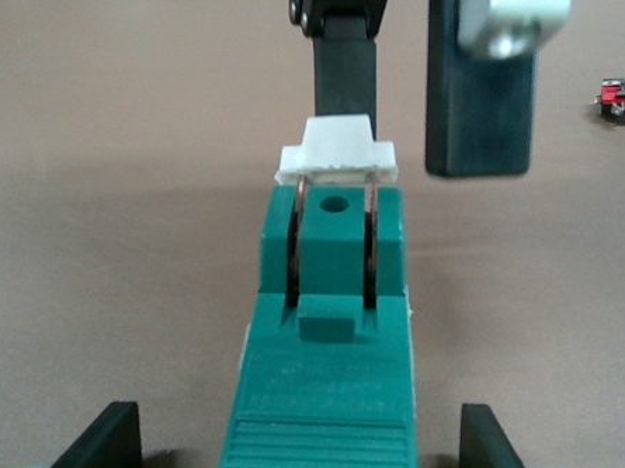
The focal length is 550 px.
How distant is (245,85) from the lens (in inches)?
14.50

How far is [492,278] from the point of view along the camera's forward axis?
0.207 meters

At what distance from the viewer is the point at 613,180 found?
260 millimetres

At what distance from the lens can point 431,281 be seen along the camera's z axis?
206mm

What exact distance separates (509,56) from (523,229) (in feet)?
0.415

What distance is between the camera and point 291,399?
5.09 inches

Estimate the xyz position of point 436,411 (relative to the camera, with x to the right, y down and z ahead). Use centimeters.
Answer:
(3.7, 5.3, 16.1)

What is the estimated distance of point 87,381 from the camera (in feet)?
0.578

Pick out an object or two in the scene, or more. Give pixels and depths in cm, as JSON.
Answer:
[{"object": "white lever", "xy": [337, 153], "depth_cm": 18.4}, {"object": "load switch", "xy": [319, 422], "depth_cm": 12.4}]

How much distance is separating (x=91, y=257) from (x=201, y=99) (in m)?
0.159

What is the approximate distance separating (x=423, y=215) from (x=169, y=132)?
15.9cm

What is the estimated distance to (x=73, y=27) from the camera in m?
0.486

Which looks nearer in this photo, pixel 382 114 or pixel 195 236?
pixel 195 236

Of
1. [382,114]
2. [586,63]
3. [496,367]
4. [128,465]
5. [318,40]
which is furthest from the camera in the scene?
[586,63]

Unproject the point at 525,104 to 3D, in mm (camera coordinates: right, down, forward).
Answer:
(52, -31, 130)

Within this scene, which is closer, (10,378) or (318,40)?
(10,378)

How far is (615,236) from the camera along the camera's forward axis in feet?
0.737

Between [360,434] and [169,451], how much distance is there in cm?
6.4
